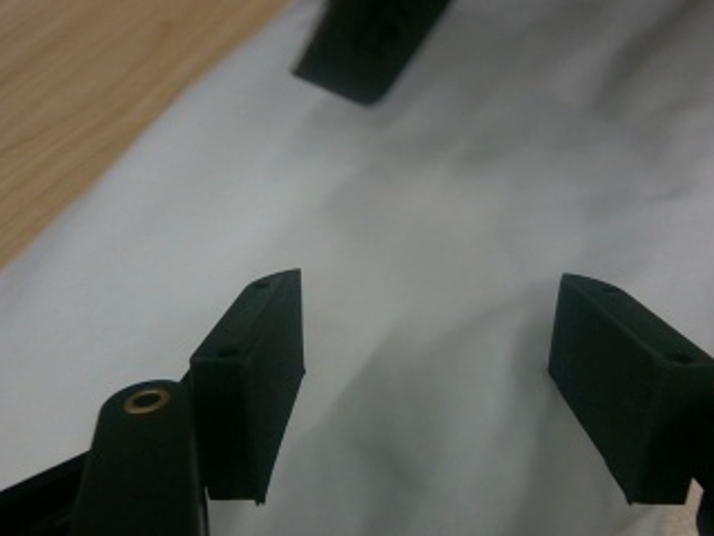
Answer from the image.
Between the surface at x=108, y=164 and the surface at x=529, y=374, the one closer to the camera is the surface at x=529, y=374.
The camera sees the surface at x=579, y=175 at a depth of 14.2 centimeters.
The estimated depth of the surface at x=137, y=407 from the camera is 6.6 centimeters.
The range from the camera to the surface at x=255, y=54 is 19.8 centimeters.
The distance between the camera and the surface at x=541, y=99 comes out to 16.2 centimeters.
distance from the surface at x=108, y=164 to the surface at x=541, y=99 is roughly 15.8 centimeters
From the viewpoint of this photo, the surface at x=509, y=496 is 10.2 centimeters away.
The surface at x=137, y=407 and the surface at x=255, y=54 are 16.9 centimeters apart.
